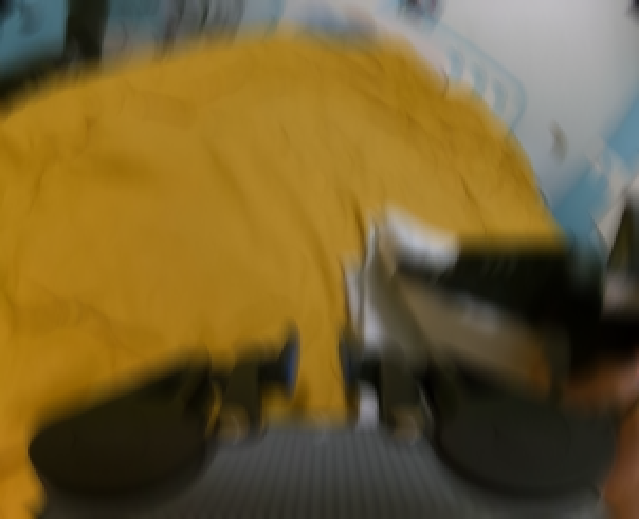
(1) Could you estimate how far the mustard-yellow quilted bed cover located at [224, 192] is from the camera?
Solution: It's roughly 28.2 cm from the lens.
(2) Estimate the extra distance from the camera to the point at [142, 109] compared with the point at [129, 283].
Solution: 14.1 cm.
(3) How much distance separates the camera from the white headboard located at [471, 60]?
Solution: Depth: 125.7 cm.
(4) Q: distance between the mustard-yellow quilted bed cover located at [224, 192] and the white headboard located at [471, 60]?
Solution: About 178.9 cm, straight-line.
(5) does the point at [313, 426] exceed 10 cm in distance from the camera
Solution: No
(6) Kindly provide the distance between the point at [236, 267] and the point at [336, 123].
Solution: About 45.2 cm, straight-line.
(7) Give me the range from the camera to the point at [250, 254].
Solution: It's about 24.9 cm away.
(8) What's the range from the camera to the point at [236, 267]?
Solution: Its depth is about 23.3 cm.
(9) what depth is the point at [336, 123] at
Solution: I'd estimate 56.0 cm.
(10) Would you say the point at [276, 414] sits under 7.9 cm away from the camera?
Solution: No
